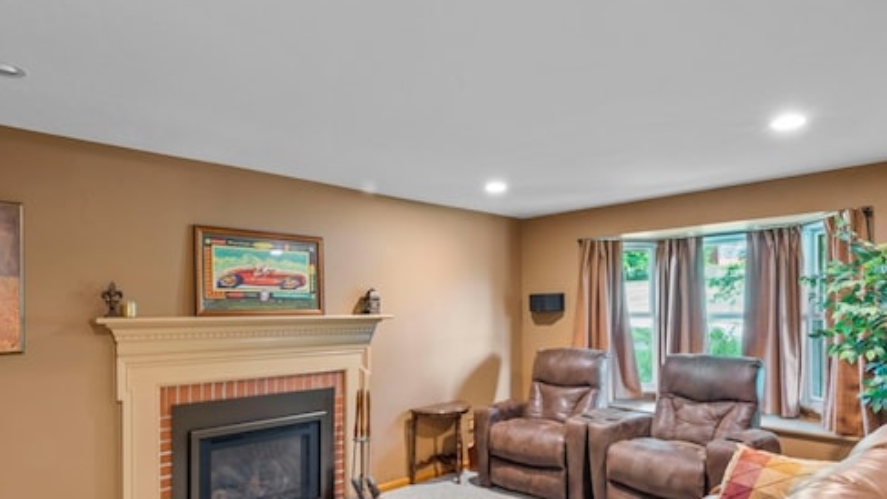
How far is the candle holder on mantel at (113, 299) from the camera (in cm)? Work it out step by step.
Edges: (112, 281), (112, 317)
True span ≈ 20.0 cm
Span in the image = 317 - 281 = 36 px
Focal length ≈ 570 px
Depth = focal length × true span / span in the image = 570 × 20.0 / 36 = 316.7 cm
